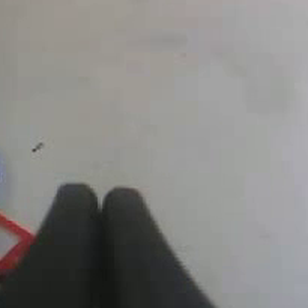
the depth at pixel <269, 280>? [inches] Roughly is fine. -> About 12 in.
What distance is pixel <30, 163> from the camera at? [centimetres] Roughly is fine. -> 34 cm.
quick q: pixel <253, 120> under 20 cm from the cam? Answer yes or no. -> no
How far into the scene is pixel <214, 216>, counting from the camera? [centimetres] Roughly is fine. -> I'd say 33 cm.
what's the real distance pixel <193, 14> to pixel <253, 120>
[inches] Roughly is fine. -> Close to 4 in.
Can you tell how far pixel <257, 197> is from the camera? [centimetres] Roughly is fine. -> It's roughly 34 cm from the lens.
